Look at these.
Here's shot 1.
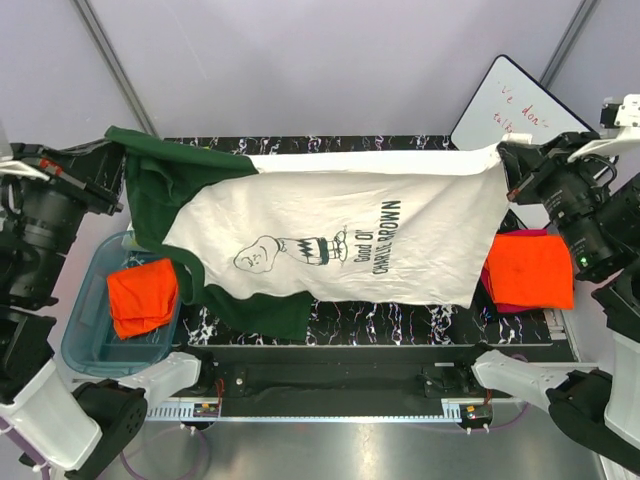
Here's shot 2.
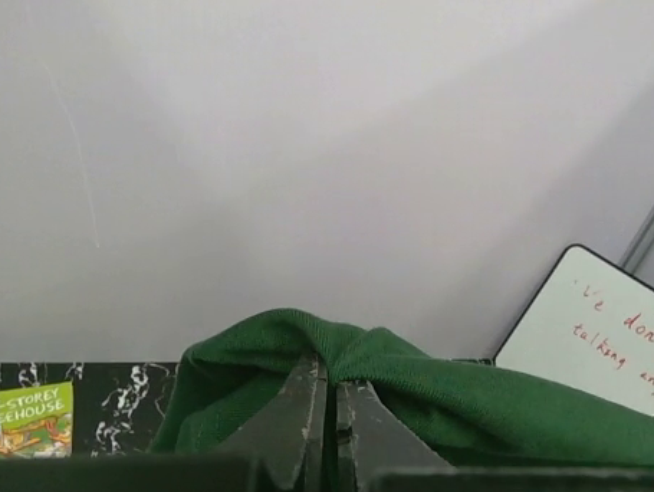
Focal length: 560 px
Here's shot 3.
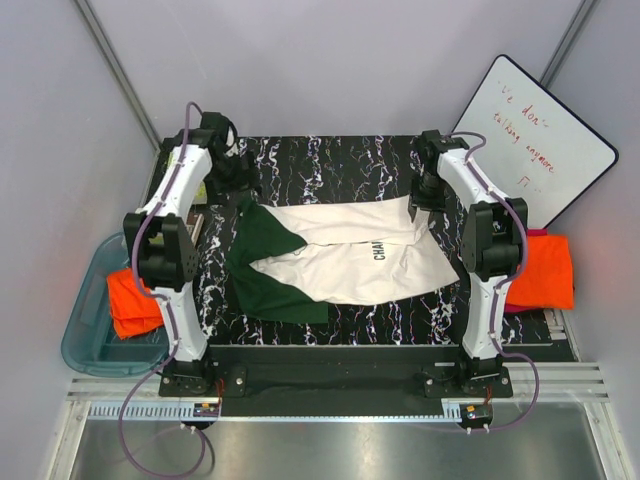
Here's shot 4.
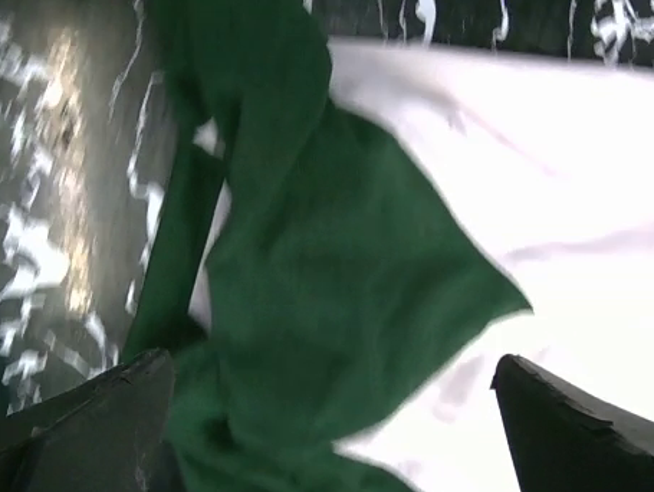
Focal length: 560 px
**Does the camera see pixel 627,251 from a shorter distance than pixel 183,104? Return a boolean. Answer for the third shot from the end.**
False

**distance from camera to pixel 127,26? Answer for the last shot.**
22.5 cm

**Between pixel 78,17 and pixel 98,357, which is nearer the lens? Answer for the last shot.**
Pixel 78,17

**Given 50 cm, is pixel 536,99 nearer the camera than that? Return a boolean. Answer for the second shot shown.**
False

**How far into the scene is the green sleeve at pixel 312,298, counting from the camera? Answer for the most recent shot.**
25.5 cm

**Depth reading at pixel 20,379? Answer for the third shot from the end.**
85.9 cm

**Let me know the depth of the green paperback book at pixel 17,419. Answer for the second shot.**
77.0 cm

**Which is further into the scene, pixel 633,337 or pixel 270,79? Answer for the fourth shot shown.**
Pixel 633,337

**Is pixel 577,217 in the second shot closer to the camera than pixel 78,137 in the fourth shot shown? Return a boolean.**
False

